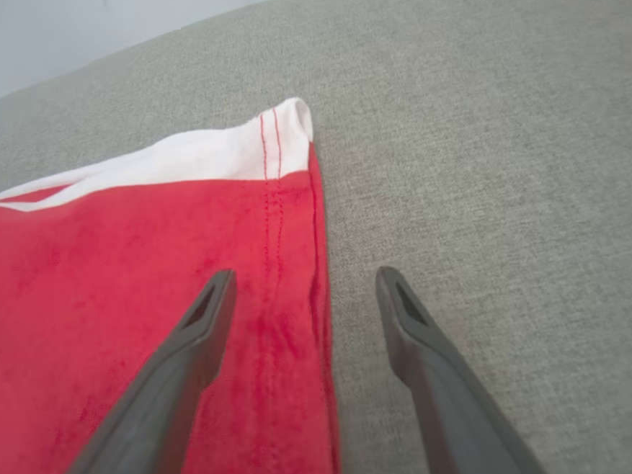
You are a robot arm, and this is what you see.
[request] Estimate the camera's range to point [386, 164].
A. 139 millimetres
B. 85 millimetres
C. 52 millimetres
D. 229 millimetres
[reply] A
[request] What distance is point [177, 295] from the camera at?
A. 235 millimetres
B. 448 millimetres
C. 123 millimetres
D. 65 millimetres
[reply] C
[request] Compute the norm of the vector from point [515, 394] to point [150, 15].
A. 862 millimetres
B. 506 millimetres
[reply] B
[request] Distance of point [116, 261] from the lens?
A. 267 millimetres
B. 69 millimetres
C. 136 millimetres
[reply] C
